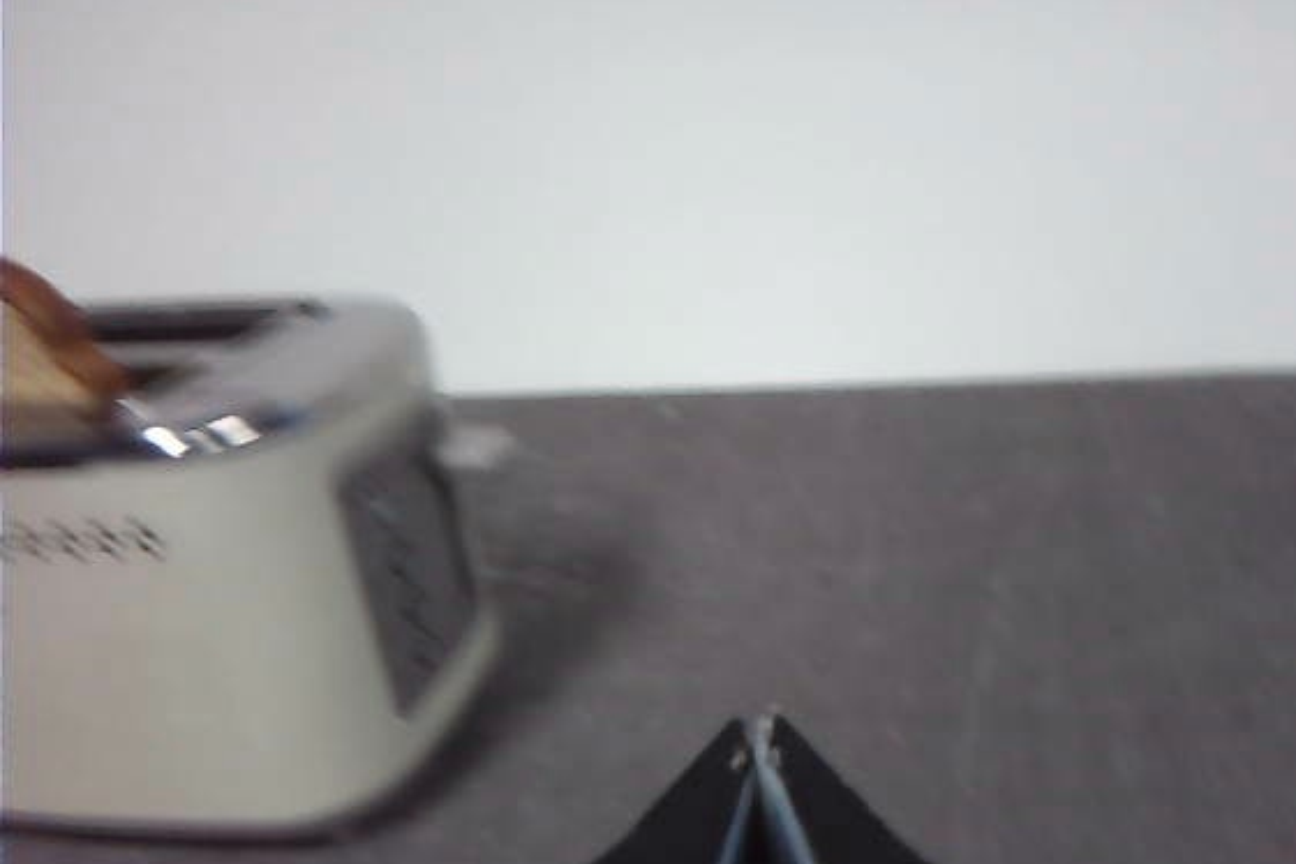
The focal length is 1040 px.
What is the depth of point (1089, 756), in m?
0.42
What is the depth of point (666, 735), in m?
0.45
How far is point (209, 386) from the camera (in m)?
0.34
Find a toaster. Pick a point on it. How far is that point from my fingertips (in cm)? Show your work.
Where the fingertips would meet: at (766, 793), depth ~ 12.3 cm
Toaster: at (222, 574), depth ~ 33.6 cm
Forward = object depth - fingertip depth = 33.6 - 12.3 = 21.3 cm
Right of the fingertips ~ -17.3 cm
Down from the fingertips ~ -2.0 cm
Distance = sqrt(forward**2 + right**2 + down**2) = sqrt(21.3**2 + (-17.3)**2 + (-2.0)**2) = 27.5 cm
